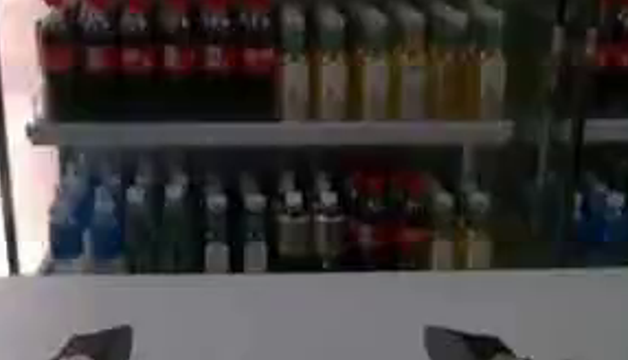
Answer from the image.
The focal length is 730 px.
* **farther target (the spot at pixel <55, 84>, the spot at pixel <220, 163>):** the spot at pixel <220, 163>
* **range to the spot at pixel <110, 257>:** 136 cm
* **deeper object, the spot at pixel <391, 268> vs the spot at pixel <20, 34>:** the spot at pixel <20, 34>
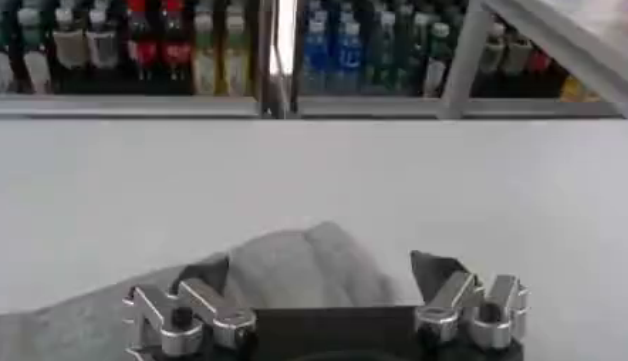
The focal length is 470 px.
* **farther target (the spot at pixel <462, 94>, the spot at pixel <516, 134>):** the spot at pixel <462, 94>
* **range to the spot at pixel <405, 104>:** 116 cm
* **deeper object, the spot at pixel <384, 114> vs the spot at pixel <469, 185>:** the spot at pixel <384, 114>
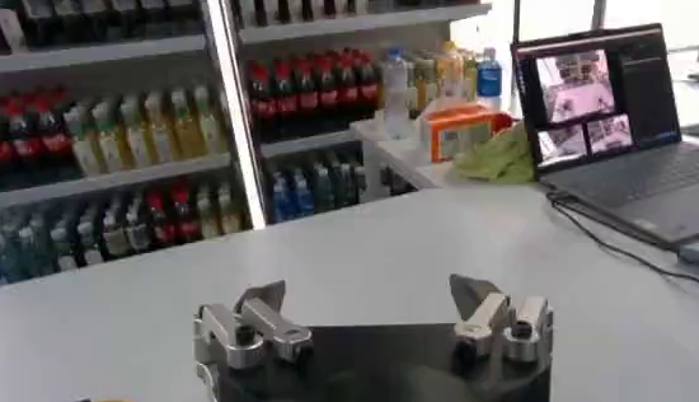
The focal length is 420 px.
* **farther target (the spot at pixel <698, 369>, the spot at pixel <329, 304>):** the spot at pixel <329, 304>
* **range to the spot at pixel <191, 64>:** 157 cm
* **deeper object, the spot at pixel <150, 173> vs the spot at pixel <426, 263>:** the spot at pixel <150, 173>
